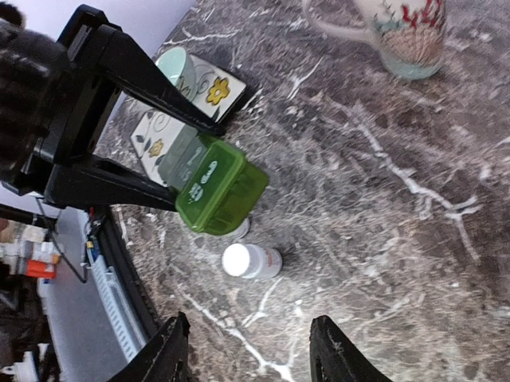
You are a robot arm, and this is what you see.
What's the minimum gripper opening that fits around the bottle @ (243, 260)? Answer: Best guess: 3.0 centimeters.
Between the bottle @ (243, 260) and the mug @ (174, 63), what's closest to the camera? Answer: That would be the bottle.
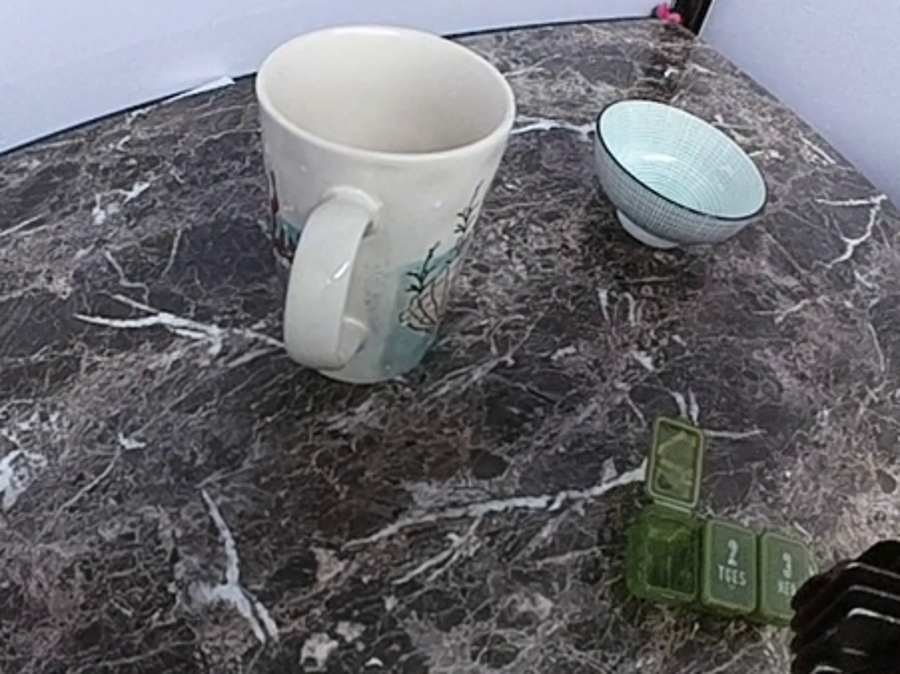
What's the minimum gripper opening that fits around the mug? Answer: Best guess: 7.9 centimeters.
